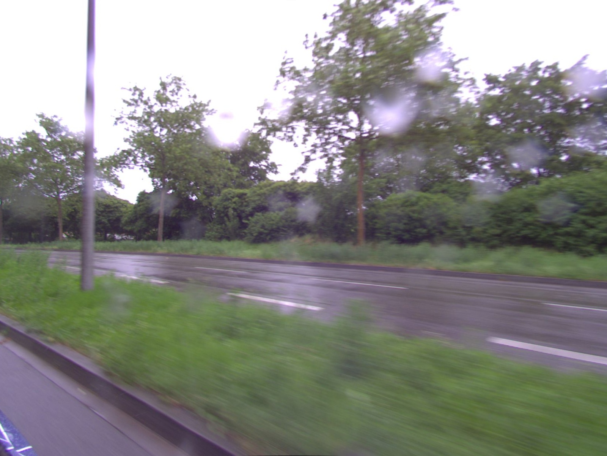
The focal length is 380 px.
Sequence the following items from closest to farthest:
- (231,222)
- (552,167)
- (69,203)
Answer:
(552,167)
(231,222)
(69,203)

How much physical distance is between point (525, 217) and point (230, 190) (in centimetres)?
2393

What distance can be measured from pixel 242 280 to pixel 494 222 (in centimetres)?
1361

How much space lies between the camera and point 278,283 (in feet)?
34.5

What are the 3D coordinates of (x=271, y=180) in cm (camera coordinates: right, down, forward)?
(-349, -502, 4109)

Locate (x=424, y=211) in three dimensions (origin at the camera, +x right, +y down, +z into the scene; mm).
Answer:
(6811, -924, 21478)

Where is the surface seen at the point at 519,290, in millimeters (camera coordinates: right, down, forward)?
(5912, 1661, 10540)

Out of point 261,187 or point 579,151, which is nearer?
point 579,151

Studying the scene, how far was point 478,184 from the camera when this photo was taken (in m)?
25.8

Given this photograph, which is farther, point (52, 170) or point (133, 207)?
point (133, 207)

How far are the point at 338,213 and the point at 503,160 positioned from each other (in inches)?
558

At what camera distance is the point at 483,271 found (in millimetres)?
11155

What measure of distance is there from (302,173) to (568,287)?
12411 mm

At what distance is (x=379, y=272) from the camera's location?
12.8 m

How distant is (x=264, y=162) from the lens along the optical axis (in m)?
40.4

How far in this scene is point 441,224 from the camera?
845 inches

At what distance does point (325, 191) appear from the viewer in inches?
952

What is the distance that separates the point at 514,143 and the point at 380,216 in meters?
9.89

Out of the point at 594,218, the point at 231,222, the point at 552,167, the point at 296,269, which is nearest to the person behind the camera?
the point at 296,269

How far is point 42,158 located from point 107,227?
1356cm

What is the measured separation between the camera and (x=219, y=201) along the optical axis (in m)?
35.5

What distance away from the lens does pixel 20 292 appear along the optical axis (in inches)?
276

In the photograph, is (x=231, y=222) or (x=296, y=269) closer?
(x=296, y=269)
